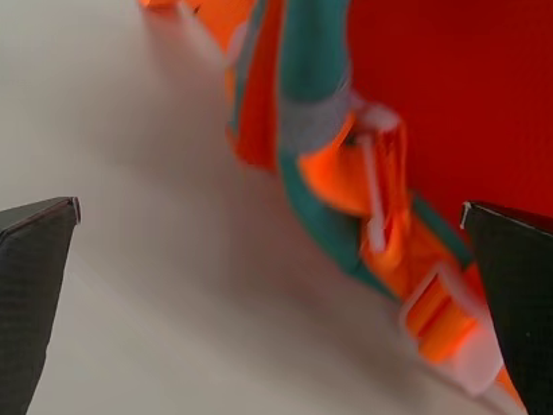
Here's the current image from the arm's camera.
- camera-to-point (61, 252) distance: 9.4 cm
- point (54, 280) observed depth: 8.8 cm
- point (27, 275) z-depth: 7.5 cm
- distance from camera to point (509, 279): 8.9 cm
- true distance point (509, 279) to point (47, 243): 7.6 cm
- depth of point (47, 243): 8.5 cm
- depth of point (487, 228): 9.8 cm
